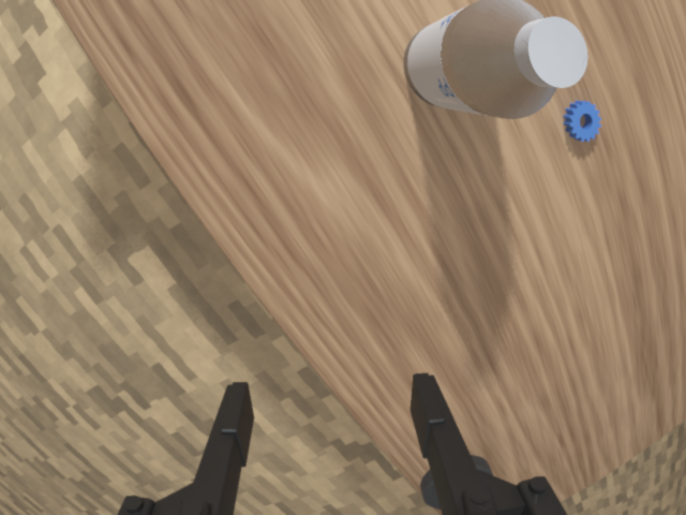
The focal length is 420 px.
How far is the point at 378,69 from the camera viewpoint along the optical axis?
0.952 ft

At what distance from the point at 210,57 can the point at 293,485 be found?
5.617ft

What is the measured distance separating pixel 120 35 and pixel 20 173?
3.714ft

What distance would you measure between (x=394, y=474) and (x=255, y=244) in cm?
158.4

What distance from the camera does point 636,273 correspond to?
37.4 centimetres

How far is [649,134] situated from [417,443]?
399 mm

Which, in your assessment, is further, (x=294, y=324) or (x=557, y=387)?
(x=557, y=387)

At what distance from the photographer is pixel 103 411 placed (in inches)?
54.77

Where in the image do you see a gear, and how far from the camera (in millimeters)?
(575, 120), 301 millimeters

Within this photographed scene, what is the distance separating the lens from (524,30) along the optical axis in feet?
0.484

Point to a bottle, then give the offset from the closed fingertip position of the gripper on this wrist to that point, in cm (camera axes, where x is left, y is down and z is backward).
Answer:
[494, 59], offset (-7.2, -13.3, -3.8)

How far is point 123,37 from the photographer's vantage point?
0.263 m

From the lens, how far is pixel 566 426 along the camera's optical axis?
451 mm

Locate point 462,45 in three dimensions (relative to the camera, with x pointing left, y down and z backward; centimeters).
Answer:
(-5.8, -10.1, -18.0)

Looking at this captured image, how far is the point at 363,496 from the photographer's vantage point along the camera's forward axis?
164.4cm

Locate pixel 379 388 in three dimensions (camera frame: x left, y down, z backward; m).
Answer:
(-0.037, 0.128, -0.400)

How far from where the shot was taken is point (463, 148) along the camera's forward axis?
31.7 cm

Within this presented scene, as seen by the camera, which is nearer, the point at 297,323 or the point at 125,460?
the point at 297,323
